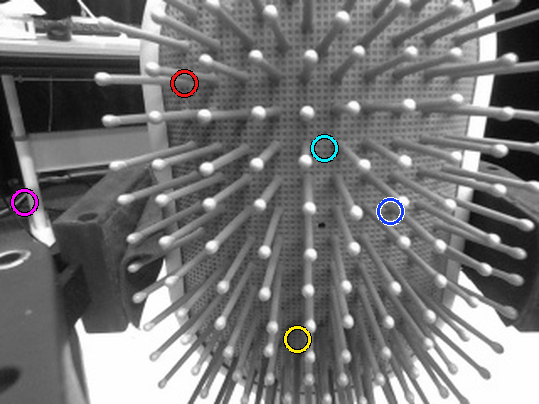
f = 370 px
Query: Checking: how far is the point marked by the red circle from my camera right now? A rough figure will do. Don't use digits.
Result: Three inches.
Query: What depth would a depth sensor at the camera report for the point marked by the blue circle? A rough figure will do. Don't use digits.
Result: Four inches.
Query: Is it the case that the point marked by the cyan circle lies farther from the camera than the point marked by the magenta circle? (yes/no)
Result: No.
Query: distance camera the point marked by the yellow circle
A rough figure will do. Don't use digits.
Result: Four inches.
